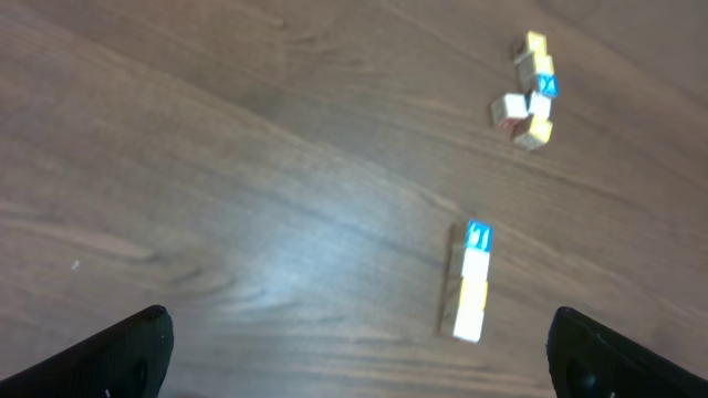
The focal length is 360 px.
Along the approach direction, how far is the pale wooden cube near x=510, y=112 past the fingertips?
about 37.6 cm
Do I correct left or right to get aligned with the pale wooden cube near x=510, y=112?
right
